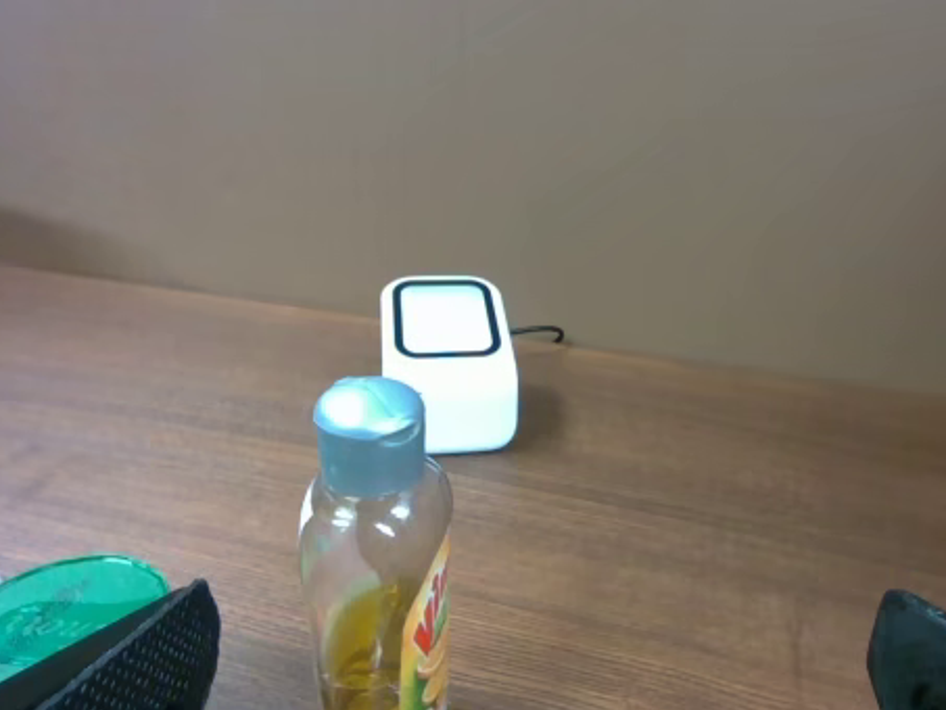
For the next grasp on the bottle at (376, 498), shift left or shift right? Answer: Left
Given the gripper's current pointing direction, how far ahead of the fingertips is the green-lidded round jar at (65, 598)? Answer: 9.8 centimetres
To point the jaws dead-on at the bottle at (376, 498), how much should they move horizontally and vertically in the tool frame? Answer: Left by 4.8 centimetres, down by 4.1 centimetres
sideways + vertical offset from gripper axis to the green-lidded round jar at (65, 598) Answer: Left by 15.9 centimetres, down by 8.9 centimetres
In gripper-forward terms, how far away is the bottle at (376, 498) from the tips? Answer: 8.9 centimetres
